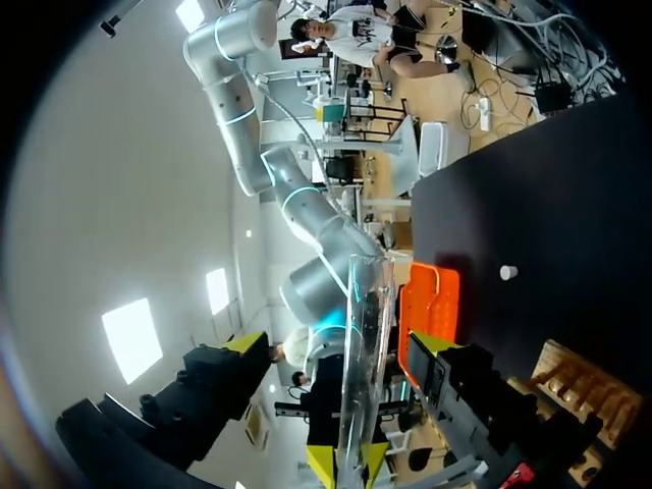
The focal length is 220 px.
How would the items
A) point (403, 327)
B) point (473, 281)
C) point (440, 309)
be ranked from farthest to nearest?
point (403, 327), point (440, 309), point (473, 281)

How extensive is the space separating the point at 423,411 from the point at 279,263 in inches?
172.69

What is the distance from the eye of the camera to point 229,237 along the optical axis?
3.49m

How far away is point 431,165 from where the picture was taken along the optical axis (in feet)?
4.82

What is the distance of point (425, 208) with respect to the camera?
0.56 m

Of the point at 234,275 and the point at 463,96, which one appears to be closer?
the point at 463,96

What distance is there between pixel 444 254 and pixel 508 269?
23.5 cm

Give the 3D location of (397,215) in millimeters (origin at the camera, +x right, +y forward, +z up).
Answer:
(808, 2761, 528)

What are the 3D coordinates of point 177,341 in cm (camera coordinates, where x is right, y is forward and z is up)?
(-168.6, 170.2, -91.8)

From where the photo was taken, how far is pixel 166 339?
151.9cm

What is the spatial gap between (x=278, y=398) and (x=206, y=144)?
607.2 cm

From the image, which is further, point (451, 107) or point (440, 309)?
point (451, 107)

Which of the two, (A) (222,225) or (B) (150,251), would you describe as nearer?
(B) (150,251)

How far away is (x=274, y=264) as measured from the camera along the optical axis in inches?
203.91

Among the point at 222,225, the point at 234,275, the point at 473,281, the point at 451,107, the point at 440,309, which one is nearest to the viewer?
the point at 473,281

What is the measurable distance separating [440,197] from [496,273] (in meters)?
0.25

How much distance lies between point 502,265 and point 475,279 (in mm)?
85

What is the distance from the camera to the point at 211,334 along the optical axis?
247.7 centimetres

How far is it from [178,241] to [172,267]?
0.32 m

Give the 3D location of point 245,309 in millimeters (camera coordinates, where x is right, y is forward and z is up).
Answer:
(-1717, 3713, -1010)

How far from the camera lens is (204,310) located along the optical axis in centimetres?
240.8

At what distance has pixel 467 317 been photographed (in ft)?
1.26

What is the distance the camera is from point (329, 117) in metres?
2.18
